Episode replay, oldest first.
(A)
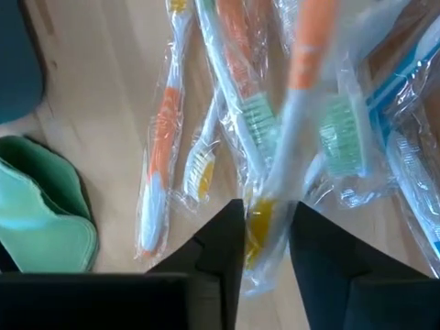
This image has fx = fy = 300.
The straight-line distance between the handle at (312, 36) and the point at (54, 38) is 0.18 m.
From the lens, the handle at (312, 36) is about 0.09 m away.
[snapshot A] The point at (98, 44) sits 0.18 m from the camera.
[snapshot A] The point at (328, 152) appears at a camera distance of 0.10 m.
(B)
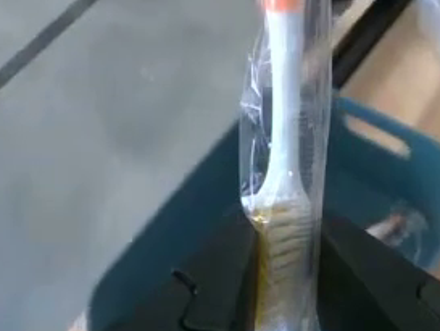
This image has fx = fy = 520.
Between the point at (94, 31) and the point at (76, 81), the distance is 0.21 m.
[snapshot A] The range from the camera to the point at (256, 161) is 0.10 m.
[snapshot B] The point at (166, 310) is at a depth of 0.07 m.
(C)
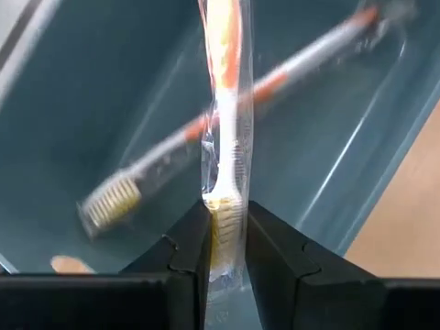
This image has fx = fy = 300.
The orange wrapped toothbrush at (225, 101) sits 0.10 m from the camera.
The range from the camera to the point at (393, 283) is 0.04 m.
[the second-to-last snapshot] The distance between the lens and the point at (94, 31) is 1.77 m.
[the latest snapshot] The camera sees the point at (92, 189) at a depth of 0.16 m.
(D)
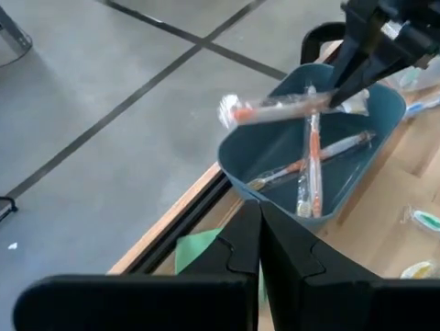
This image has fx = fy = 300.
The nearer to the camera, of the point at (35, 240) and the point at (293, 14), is the point at (35, 240).
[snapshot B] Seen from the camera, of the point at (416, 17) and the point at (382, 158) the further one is the point at (416, 17).
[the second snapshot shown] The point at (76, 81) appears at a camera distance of 1.67 m.
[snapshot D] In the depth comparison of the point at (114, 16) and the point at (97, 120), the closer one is the point at (97, 120).
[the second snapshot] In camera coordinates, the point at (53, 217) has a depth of 1.42 m.
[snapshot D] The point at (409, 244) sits 0.31 m from the camera.
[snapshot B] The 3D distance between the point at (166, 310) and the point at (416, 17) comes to 0.43 m.
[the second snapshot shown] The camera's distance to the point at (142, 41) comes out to 1.70 m.
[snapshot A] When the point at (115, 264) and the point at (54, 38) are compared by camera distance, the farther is the point at (115, 264).
